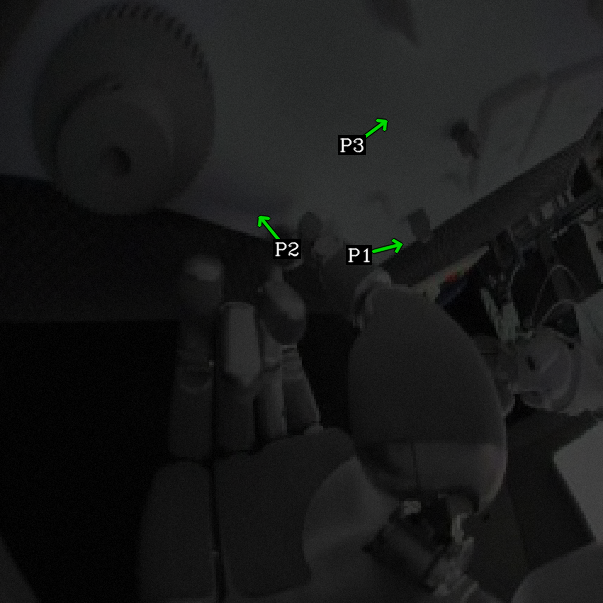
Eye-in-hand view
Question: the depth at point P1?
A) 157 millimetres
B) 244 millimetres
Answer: B) 244 millimetres

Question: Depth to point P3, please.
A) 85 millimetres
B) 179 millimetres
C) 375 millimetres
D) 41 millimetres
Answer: A) 85 millimetres

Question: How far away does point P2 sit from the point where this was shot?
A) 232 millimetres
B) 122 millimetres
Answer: B) 122 millimetres

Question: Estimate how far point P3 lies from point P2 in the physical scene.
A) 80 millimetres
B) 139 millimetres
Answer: A) 80 millimetres

